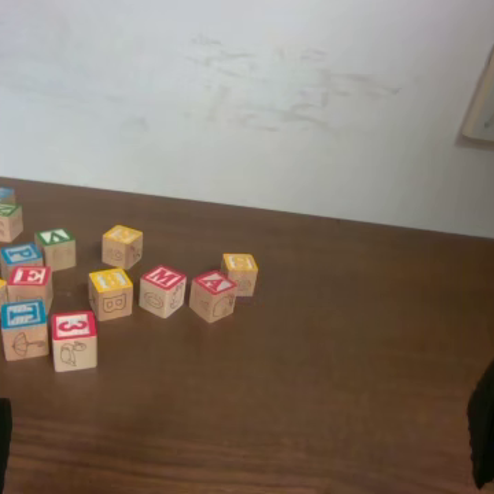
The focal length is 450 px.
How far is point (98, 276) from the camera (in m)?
0.383
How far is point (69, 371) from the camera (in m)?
0.326
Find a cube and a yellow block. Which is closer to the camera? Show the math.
Cube: at (73, 327), depth ≈ 32.3 cm
Yellow block: at (109, 280), depth ≈ 38.2 cm
Comparison: 32.3 < 38.2
Closer to the camera: cube
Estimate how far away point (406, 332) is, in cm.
42.9
